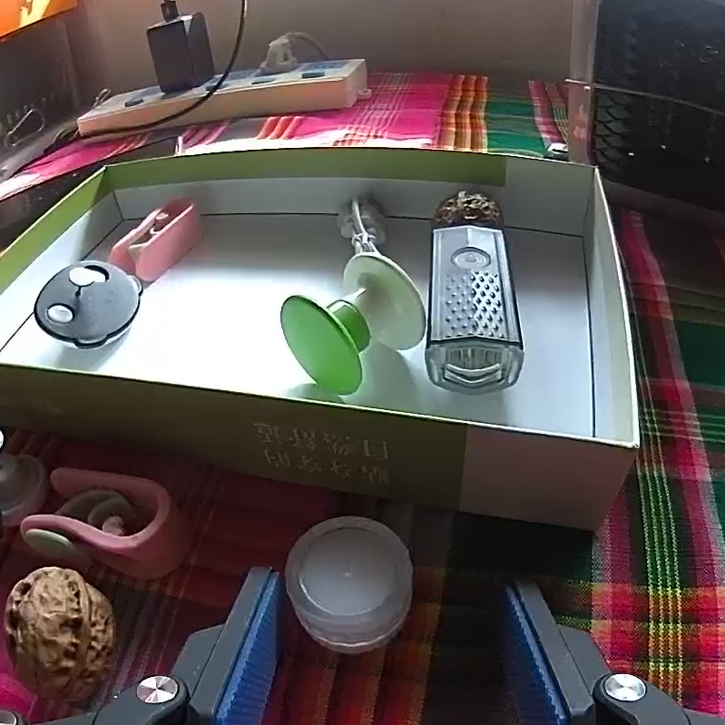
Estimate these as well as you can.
<question>Which is nearer in depth, the walnut @ (59,631) or the shallow cardboard tray @ (297,440)?</question>
<answer>the walnut</answer>
<question>For the black grilled heater @ (698,86) and the pink clip @ (157,231), whose distance to the camera is larger?</question>
<answer>the pink clip</answer>
<question>How far away does the brown wrinkled nut @ (469,207) sit from the point where this was shot? Spell it out.</question>
<answer>twenty centimetres</answer>
<question>Which of the pink curved earhook @ (115,526) and the black domed disc @ (88,305) is the camera farther from?</question>
<answer>the black domed disc</answer>
